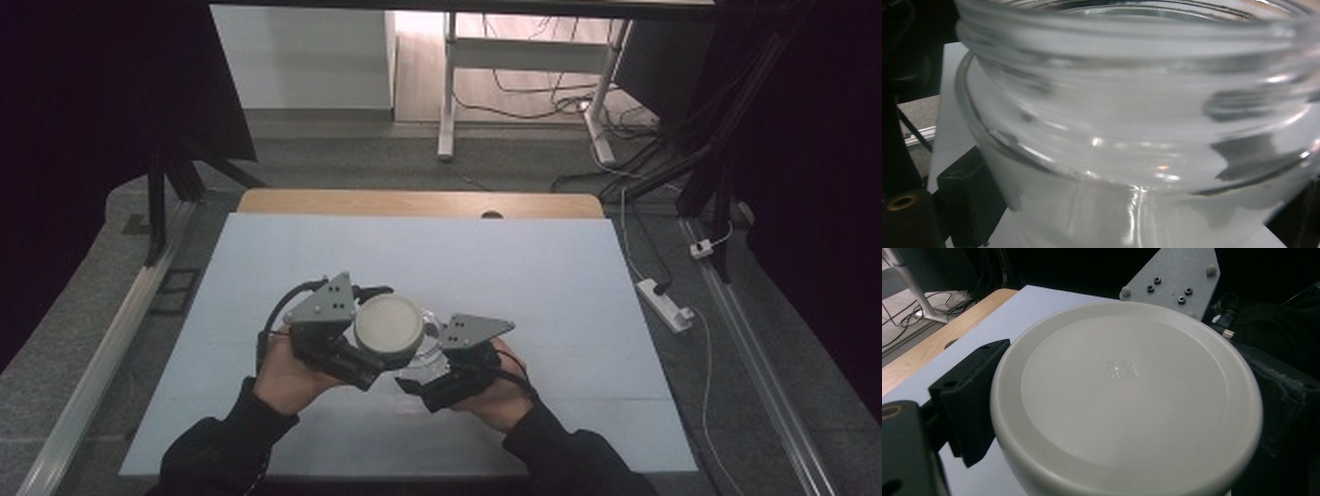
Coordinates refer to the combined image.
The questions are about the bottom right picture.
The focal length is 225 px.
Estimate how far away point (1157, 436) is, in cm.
6.2
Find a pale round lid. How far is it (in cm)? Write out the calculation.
Pixel: (1125, 398)
Endpoints: (992, 398), (1260, 398)
Span in pixels = 1260 - 992 = 268 px
True span ≈ 8.3 cm
Depth = focal length × true span / span in pixels = 225 × 8.3 / 268 = 7.0 cm
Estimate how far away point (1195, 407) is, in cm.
6.8
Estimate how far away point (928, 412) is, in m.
0.070
